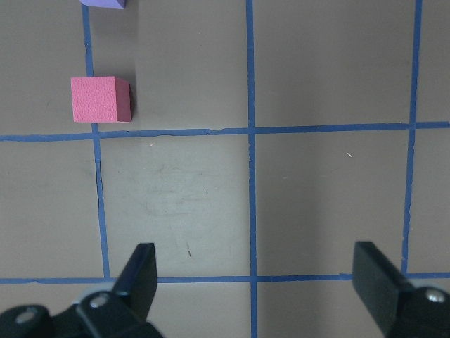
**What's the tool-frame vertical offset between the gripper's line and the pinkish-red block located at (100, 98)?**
up: 7.2 centimetres

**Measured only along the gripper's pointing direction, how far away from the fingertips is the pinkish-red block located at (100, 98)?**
29.8 centimetres

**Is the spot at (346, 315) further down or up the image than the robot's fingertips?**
down

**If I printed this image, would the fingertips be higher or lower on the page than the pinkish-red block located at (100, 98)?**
lower

